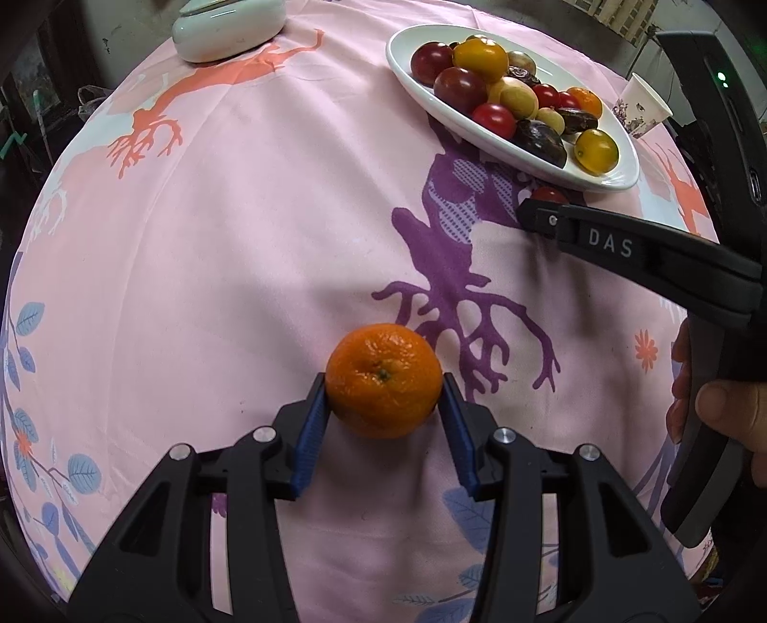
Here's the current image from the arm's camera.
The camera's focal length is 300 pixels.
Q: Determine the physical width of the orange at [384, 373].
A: 4.3cm
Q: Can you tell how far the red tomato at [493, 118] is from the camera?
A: 15.2cm
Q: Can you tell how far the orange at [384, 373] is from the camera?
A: 9.8cm
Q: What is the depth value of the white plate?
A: 15.4cm
